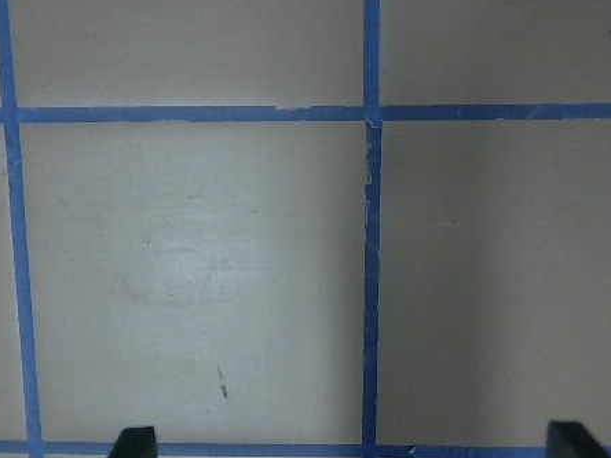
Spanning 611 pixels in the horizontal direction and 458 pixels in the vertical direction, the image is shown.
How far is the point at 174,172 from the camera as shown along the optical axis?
42.7 cm

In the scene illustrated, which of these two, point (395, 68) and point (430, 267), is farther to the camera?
point (430, 267)

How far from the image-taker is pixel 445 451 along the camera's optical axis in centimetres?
46.4

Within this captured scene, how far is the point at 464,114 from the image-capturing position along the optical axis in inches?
16.36

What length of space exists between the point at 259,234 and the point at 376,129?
105mm

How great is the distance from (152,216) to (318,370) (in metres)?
0.158

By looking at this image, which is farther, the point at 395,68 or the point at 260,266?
the point at 260,266

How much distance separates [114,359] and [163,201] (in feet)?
0.395

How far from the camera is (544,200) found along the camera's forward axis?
1.397ft

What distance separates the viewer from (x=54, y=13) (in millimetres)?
407

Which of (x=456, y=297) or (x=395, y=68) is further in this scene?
(x=456, y=297)

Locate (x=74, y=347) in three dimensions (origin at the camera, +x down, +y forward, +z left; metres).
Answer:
(0.084, 0.453, 0.163)

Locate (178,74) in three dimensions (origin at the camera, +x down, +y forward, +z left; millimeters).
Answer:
(-101, 414, 83)

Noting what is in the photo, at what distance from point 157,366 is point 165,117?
0.176 meters

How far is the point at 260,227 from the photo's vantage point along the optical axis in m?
0.433

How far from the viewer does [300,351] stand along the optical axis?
45.1cm

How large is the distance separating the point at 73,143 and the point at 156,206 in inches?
2.71

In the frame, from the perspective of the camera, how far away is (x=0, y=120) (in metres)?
0.422

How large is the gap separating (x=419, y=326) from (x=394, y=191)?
96 millimetres

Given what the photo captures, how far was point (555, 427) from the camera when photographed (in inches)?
5.62

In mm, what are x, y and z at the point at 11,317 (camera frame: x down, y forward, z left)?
(62, 449, 207)
